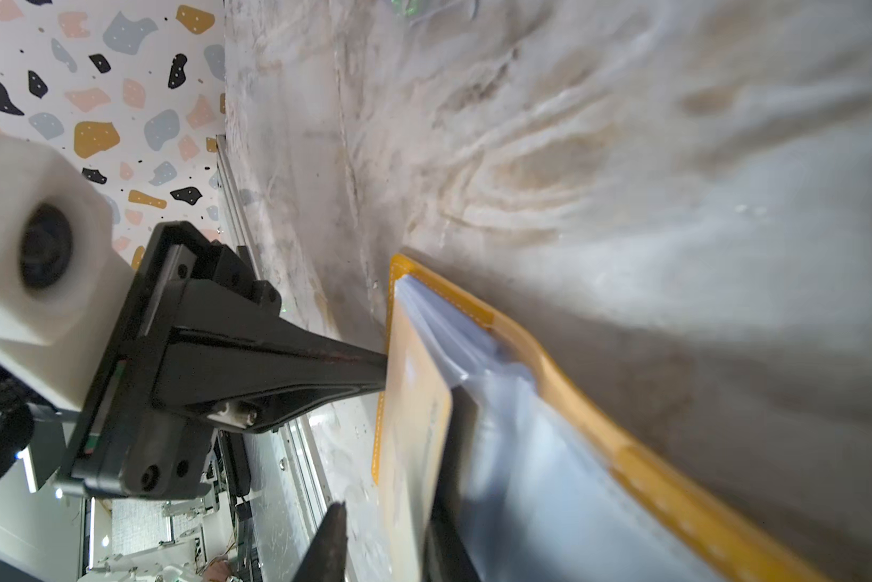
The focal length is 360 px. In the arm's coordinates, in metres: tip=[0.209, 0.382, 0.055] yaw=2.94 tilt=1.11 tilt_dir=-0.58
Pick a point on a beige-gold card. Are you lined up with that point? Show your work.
Beige-gold card: at (404, 456)
Spot straight below the gripper: (479, 482)
Error right in the picture ≈ -0.005 m
Error up in the picture ≈ 0.012 m
Picture right, in the arm's axes = (cos(yaw), sin(yaw)) = (cos(2.94), sin(2.94)) = (-0.980, 0.200)
Picture up, in the arm's axes = (-sin(yaw), cos(yaw)) = (-0.200, -0.980)
Move = error right · picture right + error up · picture up = -0.005 · (-0.980, 0.200) + 0.012 · (-0.200, -0.980) = (0.002, -0.013) m
New position = tip + move = (0.209, 0.382) + (0.002, -0.013) = (0.211, 0.369) m
Distance to move = √(0.002² + (-0.013)²) = 0.013 m
Lined up (within 0.02 m)? 0.013 < 0.02, so yes
